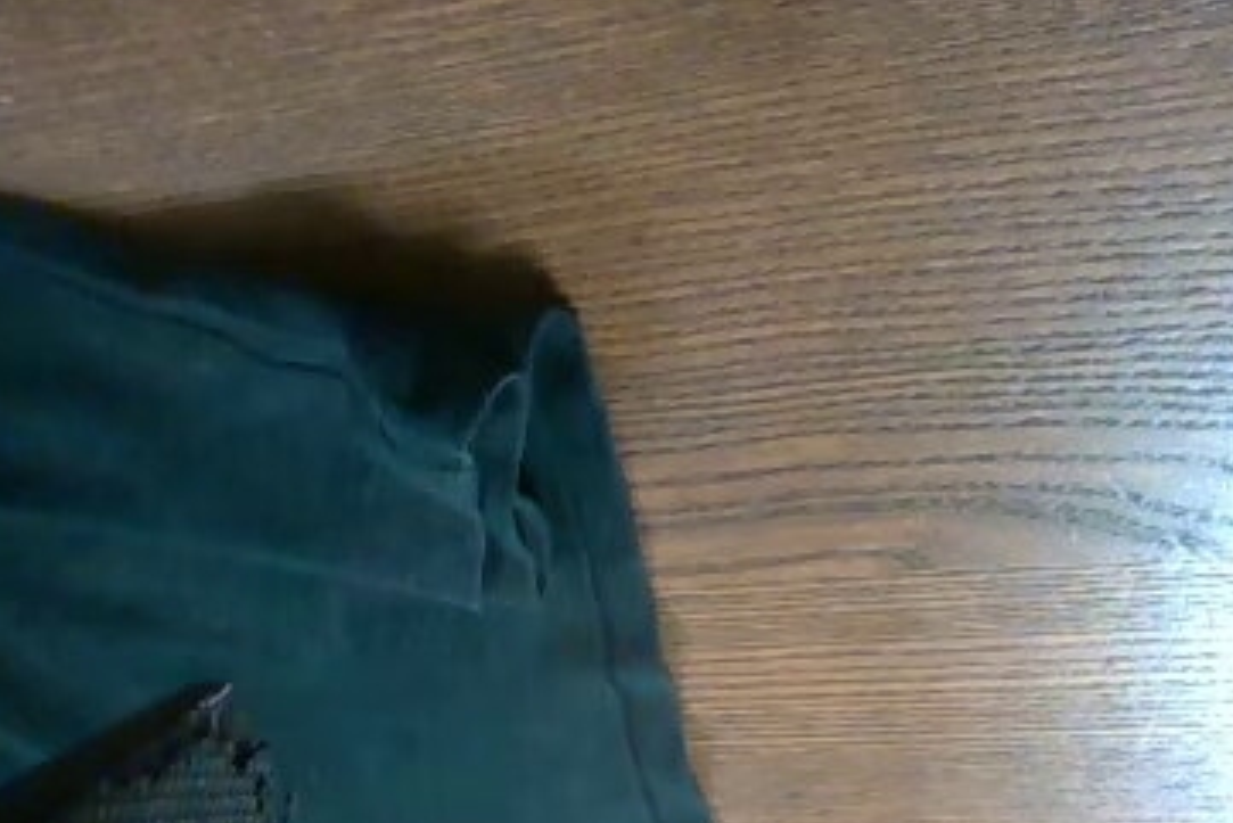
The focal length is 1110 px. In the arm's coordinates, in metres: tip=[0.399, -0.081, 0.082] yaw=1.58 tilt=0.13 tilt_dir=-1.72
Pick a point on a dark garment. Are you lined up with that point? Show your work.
Dark garment: at (83, 483)
Going straight down, the gripper lands at: (843, 332)
Gap right in the picture ~ -0.144 m
Gap up in the picture ~ -0.042 m
Picture right, in the arm's axes = (cos(yaw), sin(yaw)) = (cos(1.58), sin(1.58)) = (-0.009, 1.000)
Picture up, in the arm's axes = (-sin(yaw), cos(yaw)) = (-1.000, -0.009)
Move = gap right * picture right + gap up * picture up = -0.144 * (-0.009, 1.000) + (-0.042) * (-1.000, -0.009) = (0.043, -0.144) m
Target = tip + move = (0.399, -0.081) + (0.043, -0.144) = (0.442, -0.225) m
Length of the move = sqrt(0.043**2 + (-0.144)**2) = 0.150 m
Lined up (within 0.02 m)? 0.150 >= 0.02, so no
